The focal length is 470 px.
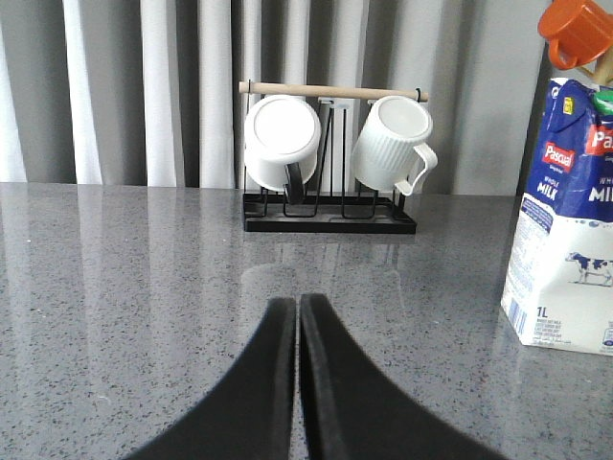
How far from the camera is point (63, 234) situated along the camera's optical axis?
0.537m

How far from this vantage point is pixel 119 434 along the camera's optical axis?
261 millimetres

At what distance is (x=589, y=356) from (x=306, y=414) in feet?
1.169

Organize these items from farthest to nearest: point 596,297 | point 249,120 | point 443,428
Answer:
point 249,120 → point 596,297 → point 443,428

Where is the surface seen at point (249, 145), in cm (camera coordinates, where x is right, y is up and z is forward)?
(-6.4, 7.1, 52.5)

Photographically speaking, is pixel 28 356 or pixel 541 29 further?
pixel 541 29

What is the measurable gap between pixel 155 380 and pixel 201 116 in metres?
0.515

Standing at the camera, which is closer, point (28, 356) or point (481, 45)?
point (28, 356)

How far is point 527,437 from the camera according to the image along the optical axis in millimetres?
279

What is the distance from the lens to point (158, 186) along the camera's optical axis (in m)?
0.761

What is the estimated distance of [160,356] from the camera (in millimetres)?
330

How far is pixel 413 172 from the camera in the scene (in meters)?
0.636

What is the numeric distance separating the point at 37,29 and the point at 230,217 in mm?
401

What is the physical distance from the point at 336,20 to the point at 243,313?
0.511 metres

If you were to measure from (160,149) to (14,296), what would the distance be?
384 millimetres

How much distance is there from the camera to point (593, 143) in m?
0.319

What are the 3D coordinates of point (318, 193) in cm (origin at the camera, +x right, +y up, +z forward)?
(1.7, 2.3, 68.4)

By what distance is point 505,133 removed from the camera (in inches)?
31.87

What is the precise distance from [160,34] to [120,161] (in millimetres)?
208

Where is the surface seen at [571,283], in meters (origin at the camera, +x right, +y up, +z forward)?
(0.195, -0.055, 0.350)

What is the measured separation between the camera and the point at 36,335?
1.136 feet

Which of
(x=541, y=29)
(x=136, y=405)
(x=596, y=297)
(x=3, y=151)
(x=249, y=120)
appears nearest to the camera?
(x=136, y=405)

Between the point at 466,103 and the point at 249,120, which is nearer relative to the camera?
the point at 249,120
